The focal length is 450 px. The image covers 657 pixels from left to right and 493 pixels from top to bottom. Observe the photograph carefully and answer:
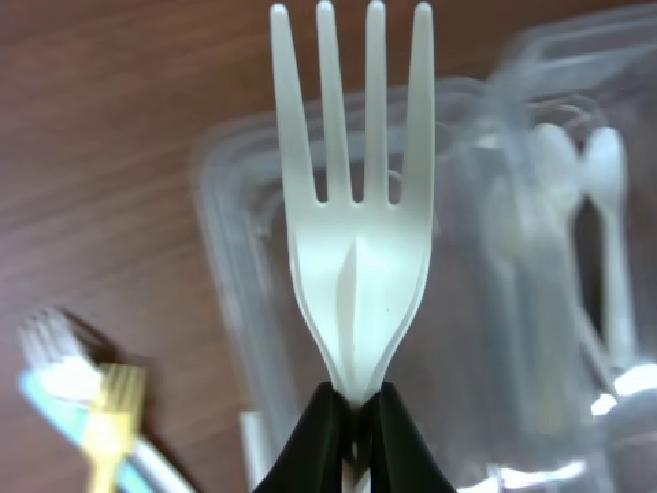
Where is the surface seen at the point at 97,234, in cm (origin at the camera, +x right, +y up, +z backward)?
(-13.3, 0.7, -26.7)

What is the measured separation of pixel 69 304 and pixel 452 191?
0.241 m

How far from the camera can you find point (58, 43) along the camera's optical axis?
0.880ft

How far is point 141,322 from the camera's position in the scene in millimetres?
268

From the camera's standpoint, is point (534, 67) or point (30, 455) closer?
point (30, 455)

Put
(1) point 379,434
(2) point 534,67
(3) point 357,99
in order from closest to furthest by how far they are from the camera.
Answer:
(1) point 379,434 → (3) point 357,99 → (2) point 534,67

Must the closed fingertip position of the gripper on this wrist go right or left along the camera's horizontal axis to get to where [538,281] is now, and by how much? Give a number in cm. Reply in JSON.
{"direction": "right", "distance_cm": 13.6}

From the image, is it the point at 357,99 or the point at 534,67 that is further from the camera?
the point at 534,67

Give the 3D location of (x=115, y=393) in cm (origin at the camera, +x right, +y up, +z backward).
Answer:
(-11.9, -8.3, -25.8)

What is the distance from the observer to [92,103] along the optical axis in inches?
10.58

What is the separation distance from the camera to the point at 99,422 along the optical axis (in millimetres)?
252

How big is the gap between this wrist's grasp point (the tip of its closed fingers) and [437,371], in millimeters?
203

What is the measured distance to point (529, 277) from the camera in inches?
11.36

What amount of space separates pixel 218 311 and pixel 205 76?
5.61 inches

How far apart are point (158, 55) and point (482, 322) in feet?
0.857

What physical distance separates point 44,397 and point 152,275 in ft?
0.289

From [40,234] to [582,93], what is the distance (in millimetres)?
356

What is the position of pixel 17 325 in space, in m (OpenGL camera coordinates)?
(-0.176, -0.045, -0.263)

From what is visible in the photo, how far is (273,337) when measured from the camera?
0.899 ft

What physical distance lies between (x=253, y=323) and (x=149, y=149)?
0.120 meters

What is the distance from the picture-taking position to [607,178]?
28.9 cm

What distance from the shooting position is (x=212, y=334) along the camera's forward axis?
0.271 meters

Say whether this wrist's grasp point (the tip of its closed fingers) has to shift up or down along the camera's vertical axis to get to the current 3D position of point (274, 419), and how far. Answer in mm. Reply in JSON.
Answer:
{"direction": "down", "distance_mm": 72}

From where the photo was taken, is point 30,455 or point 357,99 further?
point 30,455

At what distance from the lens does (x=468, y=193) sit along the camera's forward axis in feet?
0.938

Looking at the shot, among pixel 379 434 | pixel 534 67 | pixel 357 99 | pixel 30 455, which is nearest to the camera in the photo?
pixel 379 434

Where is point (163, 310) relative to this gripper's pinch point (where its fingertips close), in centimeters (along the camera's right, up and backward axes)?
(-10.3, -0.4, -17.4)
